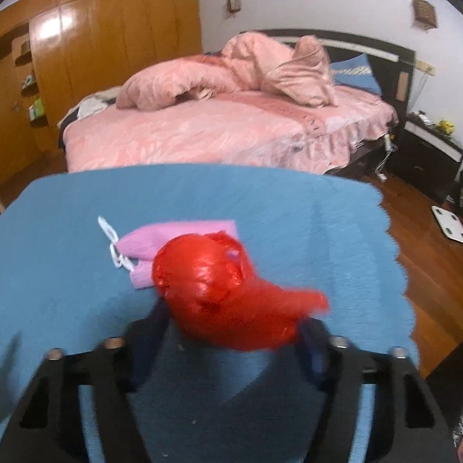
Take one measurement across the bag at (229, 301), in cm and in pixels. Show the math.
Real span ≈ 4.4 cm
Edges: (206, 339), (253, 265)
Apparent span = √((253 − 206)² + (339 − 265)²) = 88 px
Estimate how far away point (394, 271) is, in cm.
14.5
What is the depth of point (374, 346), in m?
0.104
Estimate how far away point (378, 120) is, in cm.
89.4
